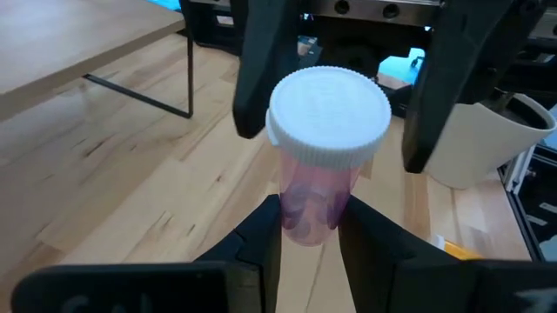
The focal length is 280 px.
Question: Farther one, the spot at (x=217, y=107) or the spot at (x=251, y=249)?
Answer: spot at (x=217, y=107)

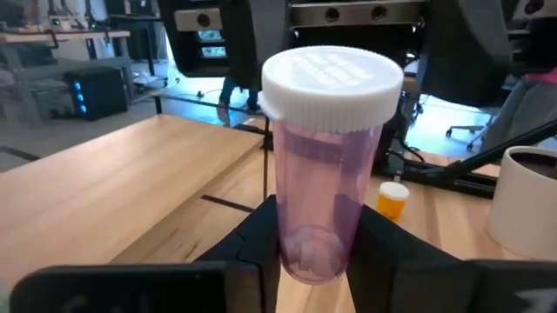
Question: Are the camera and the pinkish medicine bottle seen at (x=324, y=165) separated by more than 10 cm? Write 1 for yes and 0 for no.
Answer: 0

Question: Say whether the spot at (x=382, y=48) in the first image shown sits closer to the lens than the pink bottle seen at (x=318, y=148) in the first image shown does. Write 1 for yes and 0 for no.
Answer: 0

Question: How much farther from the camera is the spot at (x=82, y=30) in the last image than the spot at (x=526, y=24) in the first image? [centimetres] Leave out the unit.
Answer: 306.4

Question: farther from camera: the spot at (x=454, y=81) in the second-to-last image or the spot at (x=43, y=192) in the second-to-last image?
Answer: spot at (x=43, y=192) in the second-to-last image

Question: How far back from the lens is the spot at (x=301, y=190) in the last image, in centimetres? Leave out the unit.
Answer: 6.9

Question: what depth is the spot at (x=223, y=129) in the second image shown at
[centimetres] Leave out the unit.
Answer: 42.8

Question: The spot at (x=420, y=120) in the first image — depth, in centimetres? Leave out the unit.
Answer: 7.9

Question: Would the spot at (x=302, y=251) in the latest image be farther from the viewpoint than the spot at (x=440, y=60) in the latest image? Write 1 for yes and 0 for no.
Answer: 0

